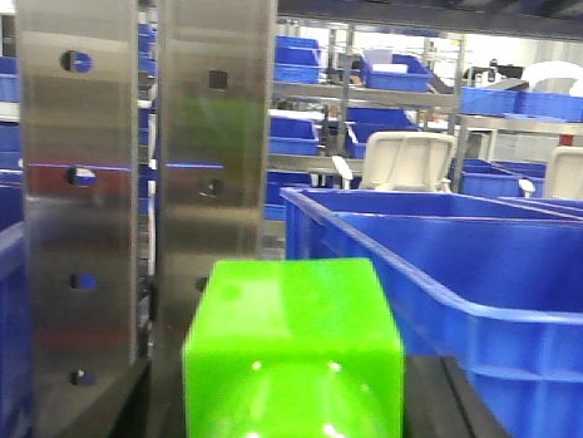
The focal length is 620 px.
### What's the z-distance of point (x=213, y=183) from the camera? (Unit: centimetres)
Approximately 26.7 cm

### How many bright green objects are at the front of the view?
There is one bright green object at the front.

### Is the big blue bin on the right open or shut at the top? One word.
Open

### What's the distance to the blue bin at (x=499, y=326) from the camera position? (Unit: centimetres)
Approximately 27.4 cm

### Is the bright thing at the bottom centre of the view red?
No, it's green.

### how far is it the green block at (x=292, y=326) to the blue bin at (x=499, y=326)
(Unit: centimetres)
Approximately 20.8 cm

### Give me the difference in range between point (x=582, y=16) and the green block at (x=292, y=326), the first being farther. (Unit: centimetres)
Approximately 86.0 cm

